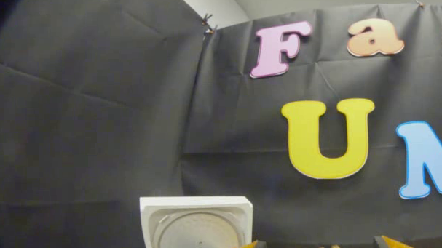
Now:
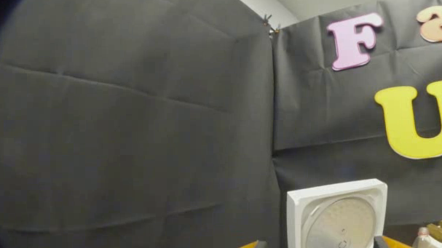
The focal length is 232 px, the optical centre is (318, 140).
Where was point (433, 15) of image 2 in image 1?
[367, 28]
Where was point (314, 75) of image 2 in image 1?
[232, 80]
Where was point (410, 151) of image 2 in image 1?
[310, 170]
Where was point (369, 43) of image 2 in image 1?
[291, 52]
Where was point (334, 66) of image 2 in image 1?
[252, 73]
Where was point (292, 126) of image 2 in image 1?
[201, 130]
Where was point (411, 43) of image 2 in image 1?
[334, 56]
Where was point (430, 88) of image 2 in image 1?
[341, 105]
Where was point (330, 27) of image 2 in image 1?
[259, 32]
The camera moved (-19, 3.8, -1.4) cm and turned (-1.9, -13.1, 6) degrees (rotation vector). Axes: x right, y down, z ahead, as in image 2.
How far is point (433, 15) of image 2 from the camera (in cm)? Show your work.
In image 1: (367, 28)
Lens distortion: too large to triangulate
Estimated depth ≈ 89.5 cm
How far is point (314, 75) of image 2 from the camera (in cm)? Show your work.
In image 1: (232, 80)
Lens distortion: too large to triangulate
Estimated depth ≈ 113.4 cm
